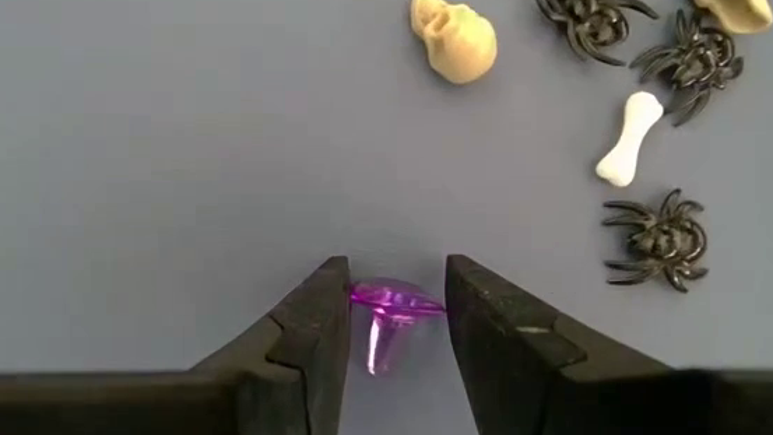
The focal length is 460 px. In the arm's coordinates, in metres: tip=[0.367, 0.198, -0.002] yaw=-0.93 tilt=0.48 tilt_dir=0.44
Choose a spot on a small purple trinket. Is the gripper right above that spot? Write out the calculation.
Small purple trinket: at (386, 312)
Going straight down, the gripper lands at: (395, 283)
Error right in the image ~ -0.003 m
Error up in the image ~ -0.007 m
Image right, in the arm's axes = (cos(yaw), sin(yaw)) = (cos(-0.93), sin(-0.93)) = (0.598, -0.802)
Image up, in the arm's axes = (-sin(yaw), cos(yaw)) = (0.802, 0.598)
Move = error right * image right + error up * image up = -0.003 * (0.598, -0.802) + (-0.007) * (0.802, 0.598) = (-0.007, -0.002) m
New position = tip + move = (0.367, 0.198) + (-0.007, -0.002) = (0.360, 0.196) m
Distance to move = sqrt((-0.007)**2 + (-0.002)**2) = 0.007 m
Lined up (within 0.02 m)? 0.007 < 0.02, so yes
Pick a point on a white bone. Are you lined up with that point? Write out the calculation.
White bone: at (629, 139)
Going straight down, the gripper lands at: (395, 283)
Error right in the image ~ 0.061 m
Error up in the image ~ 0.037 m
Image right, in the arm's axes = (cos(yaw), sin(yaw)) = (cos(-0.93), sin(-0.93)) = (0.598, -0.802)
Image up, in the arm's axes = (-sin(yaw), cos(yaw)) = (0.802, 0.598)
Move = error right * image right + error up * image up = 0.061 * (0.598, -0.802) + 0.037 * (0.802, 0.598) = (0.066, -0.027) m
New position = tip + move = (0.367, 0.198) + (0.066, -0.027) = (0.433, 0.171) m
Distance to move = sqrt(0.066**2 + (-0.027)**2) = 0.071 m
Lined up (within 0.02 m)? 0.071 >= 0.02, so no
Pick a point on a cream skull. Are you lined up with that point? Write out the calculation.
Cream skull: at (454, 37)
Going straight down, the gripper lands at: (395, 283)
Error right in the image ~ 0.011 m
Error up in the image ~ 0.057 m
Image right, in the arm's axes = (cos(yaw), sin(yaw)) = (cos(-0.93), sin(-0.93)) = (0.598, -0.802)
Image up, in the arm's axes = (-sin(yaw), cos(yaw)) = (0.802, 0.598)
Move = error right * image right + error up * image up = 0.011 * (0.598, -0.802) + 0.057 * (0.802, 0.598) = (0.052, 0.025) m
New position = tip + move = (0.367, 0.198) + (0.052, 0.025) = (0.419, 0.223) m
Distance to move = sqrt(0.052**2 + 0.025**2) = 0.058 m
Lined up (within 0.02 m)? 0.058 >= 0.02, so no
